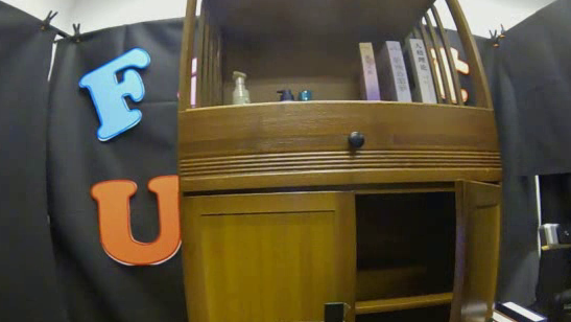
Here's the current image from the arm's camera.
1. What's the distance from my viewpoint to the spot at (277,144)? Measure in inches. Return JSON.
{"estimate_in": 19.9}
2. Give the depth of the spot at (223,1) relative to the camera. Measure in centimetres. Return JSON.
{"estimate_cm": 70.8}
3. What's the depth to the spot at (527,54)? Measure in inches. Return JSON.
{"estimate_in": 37.8}
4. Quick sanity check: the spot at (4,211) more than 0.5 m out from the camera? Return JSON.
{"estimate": true}
